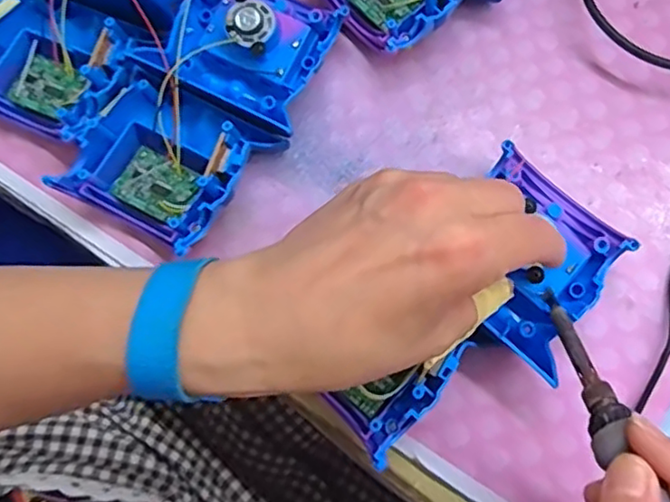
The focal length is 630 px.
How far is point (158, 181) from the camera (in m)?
0.317
